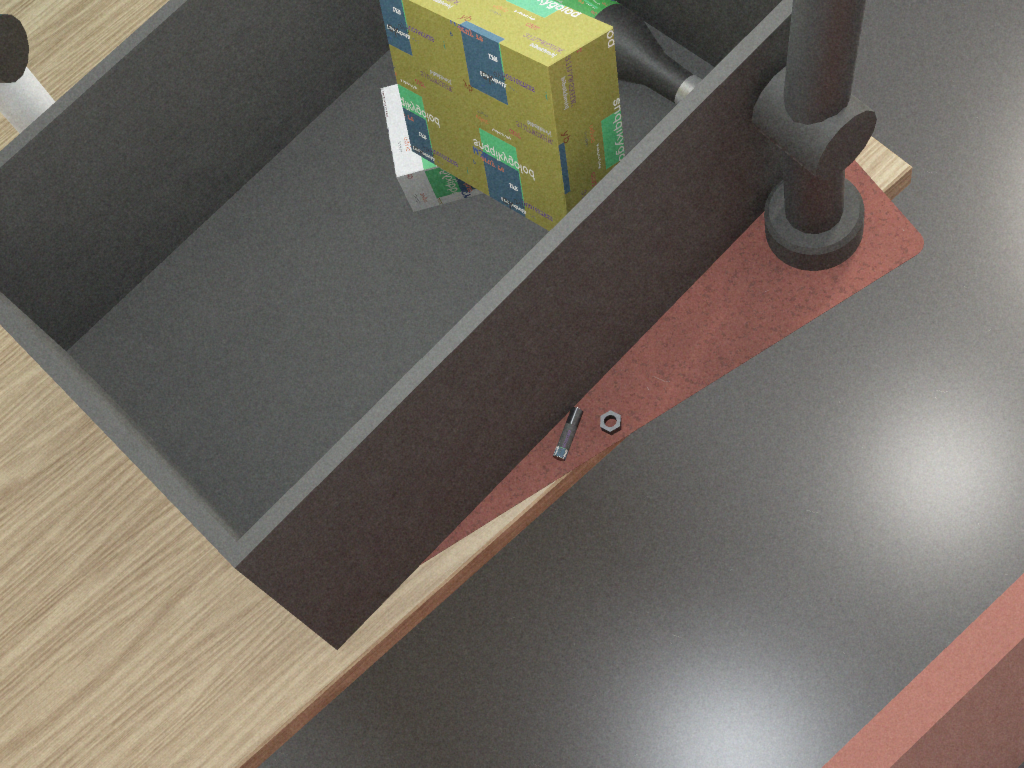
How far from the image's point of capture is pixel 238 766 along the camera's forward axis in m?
1.09

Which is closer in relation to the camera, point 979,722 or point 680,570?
point 979,722

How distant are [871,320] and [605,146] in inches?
46.25

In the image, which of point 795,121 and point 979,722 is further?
point 795,121

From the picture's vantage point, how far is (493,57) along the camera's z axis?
1019 millimetres

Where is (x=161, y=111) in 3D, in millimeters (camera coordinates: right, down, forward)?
(-290, -225, 1180)

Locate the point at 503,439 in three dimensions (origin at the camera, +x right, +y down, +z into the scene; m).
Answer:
(-0.007, 0.043, 1.099)

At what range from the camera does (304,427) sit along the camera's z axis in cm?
119.7

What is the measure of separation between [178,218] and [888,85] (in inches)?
54.97

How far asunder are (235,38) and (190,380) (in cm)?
29.3

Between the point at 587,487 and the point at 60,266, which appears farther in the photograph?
the point at 587,487

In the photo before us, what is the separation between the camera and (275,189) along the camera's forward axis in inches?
51.31

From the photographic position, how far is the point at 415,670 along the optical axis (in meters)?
2.04

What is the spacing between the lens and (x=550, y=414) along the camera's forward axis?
3.723 feet

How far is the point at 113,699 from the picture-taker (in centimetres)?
113.3

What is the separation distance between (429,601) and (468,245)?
0.32 meters

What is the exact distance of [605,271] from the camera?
1.05 metres
